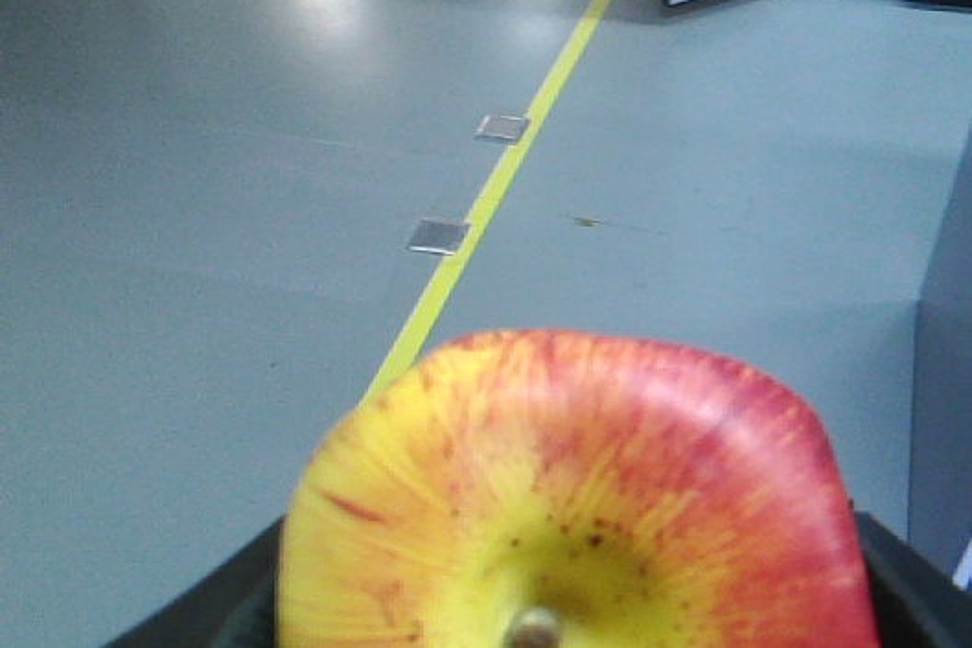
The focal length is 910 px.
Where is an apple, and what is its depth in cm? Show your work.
Location: (608, 486)
Endpoints: (280, 572), (864, 572)
Apparent size = 864 - 280 = 584 px
Physical size ≈ 6.3 cm
Distance from the camera = focal length × physical size / apparent size = 910 × 6.3 / 584 = 9.8 cm
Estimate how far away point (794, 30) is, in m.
2.580
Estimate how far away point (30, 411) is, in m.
1.716
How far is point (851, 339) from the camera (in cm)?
173.9
